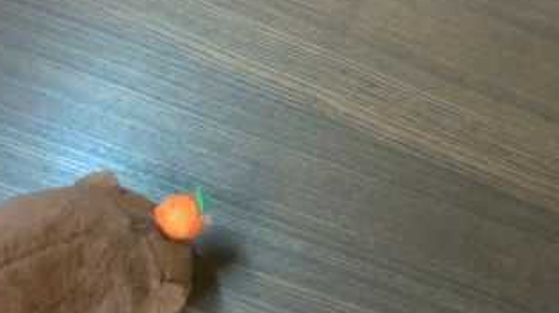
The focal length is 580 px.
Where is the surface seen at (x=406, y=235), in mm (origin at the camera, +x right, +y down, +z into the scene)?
(66, 41, 293)

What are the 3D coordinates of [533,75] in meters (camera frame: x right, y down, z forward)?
(0.146, -0.047, 0.325)

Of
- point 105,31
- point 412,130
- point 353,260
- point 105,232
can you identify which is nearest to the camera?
point 105,232

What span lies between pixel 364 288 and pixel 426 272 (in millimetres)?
33

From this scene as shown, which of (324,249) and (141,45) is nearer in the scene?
(324,249)

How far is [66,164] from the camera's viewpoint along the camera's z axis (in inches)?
12.04

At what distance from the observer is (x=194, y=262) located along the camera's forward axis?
289 mm

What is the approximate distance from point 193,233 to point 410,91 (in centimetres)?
14.8

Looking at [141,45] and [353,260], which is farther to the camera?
[141,45]

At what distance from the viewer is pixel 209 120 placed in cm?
31.4

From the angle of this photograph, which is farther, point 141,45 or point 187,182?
point 141,45

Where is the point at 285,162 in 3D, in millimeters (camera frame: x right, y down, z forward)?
(4, 3, 307)

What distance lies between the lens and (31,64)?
0.325 meters

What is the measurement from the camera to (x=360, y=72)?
32.4 cm

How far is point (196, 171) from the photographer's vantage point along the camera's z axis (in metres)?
0.305

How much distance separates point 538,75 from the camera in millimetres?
325

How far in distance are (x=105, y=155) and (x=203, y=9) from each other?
0.331ft

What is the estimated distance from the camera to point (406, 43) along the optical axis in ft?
1.086

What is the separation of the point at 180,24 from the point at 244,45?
0.128 feet

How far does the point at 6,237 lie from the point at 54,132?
110mm

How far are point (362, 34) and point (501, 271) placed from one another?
15.2 cm

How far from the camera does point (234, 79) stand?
323 mm

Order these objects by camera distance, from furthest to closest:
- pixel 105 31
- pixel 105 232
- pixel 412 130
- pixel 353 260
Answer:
1. pixel 105 31
2. pixel 412 130
3. pixel 353 260
4. pixel 105 232
